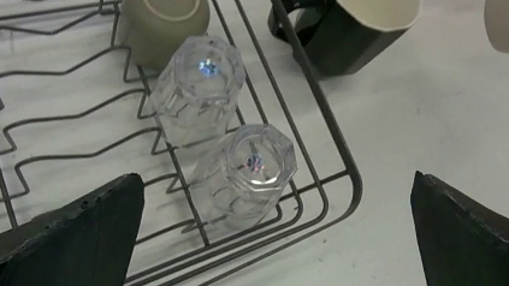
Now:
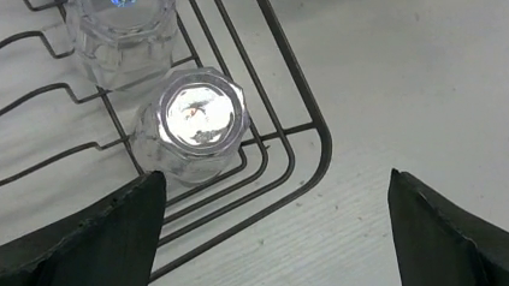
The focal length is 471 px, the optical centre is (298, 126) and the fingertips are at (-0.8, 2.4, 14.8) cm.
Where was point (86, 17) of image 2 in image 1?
[179, 82]
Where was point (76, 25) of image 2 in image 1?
[169, 89]
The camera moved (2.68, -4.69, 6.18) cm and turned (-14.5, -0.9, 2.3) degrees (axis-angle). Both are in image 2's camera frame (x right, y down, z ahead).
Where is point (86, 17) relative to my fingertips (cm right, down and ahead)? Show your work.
Match in image 1: (179, 82)
Lens distortion: small
Corrected for the turn = (179, 82) rotated by (14.5, 0.9, -2.3) degrees = (176, -38)
Shift in x = 176 - 86 = 90 px
Pixels from centre = 176 - 298 = -122 px
Depth = (focal length · move right - pixels from centre · move ahead) / shift = (471 · 2.68 - (-122) · 6.18) / 90 = (1262.28 - (-753.96)) / 90 = 2016.24 / 90 = 22.4 cm
Right of the camera ≈ -10.2 cm
Down from the camera ≈ -5.2 cm
Offset = (right, down, depth) - fingertips = (-10.2, -5.2, 22.4) - (-0.8, 2.4, 14.8) = (-9.4, -7.6, 7.6) cm
Would closing now pinch that exact spot? no
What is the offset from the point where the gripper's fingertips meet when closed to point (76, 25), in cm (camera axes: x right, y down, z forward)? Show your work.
Match in image 1: (169, 89)
Lens distortion: small
Corrected for the turn = (169, 89) rotated by (14.5, 0.9, -2.3) degrees = (166, -30)
Shift in x = 166 - 76 = 90 px
Pixels from centre = 166 - 298 = -132 px
Depth = (focal length · move right - pixels from centre · move ahead) / shift = (471 · 2.68 - (-132) · 6.18) / 90 = (1262.28 - (-815.76)) / 90 = 2078.04 / 90 = 23.1 cm
Right of the camera = (x - centre x) · depth / focal length = (76 - 298) · 23.1 / 471 = -10.9 cm
Down from the camera = (y - centre y) · depth / focal length = (25 - 126) · 23.1 / 471 = -5.0 cm
Offset = (right, down, depth) - fingertips = (-10.9, -5.0, 23.1) - (-0.8, 2.4, 14.8) = (-10.1, -7.4, 8.3) cm
Would closing now pinch that exact spot? no
